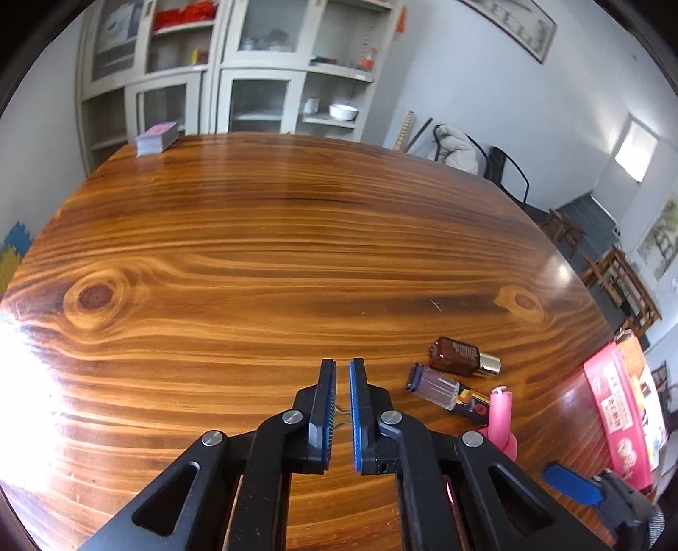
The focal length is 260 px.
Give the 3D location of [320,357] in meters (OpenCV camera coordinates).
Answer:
(-0.015, 0.039, 0.169)

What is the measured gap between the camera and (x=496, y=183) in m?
1.823

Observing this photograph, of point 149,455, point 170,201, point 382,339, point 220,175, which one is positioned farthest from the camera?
point 220,175

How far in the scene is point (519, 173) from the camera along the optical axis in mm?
2017

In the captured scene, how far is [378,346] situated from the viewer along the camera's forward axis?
0.185m

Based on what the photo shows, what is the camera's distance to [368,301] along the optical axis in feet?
0.686

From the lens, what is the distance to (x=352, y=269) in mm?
230

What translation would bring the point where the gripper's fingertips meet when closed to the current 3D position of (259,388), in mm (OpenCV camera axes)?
(-50, 19, 14)

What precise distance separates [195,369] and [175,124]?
0.485m

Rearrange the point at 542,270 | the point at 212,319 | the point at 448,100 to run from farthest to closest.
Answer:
1. the point at 448,100
2. the point at 542,270
3. the point at 212,319

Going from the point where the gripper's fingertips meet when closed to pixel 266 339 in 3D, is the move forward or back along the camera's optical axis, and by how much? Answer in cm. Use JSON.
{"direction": "forward", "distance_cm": 3.6}

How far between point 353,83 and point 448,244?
156.8 cm

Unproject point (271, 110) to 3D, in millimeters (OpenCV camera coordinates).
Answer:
(-386, -1014, 1108)

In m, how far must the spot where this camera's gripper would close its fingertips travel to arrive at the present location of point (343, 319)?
0.065

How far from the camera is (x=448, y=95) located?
1395 millimetres

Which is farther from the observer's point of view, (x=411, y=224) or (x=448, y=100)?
(x=448, y=100)

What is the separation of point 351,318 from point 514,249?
1.108 ft

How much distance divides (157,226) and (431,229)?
1.054ft

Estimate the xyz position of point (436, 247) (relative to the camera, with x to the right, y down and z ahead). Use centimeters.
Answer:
(11.0, -6.0, 29.0)

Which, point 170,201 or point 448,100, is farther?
point 448,100

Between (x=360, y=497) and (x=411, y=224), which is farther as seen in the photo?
(x=411, y=224)

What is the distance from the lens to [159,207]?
0.753ft

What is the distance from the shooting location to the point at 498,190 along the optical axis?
586 mm

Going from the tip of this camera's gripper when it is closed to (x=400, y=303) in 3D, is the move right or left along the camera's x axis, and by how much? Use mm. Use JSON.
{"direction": "right", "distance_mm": 48}

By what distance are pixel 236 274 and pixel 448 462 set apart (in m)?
0.190

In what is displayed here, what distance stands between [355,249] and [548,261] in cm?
41.4

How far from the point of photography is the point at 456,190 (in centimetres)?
45.7
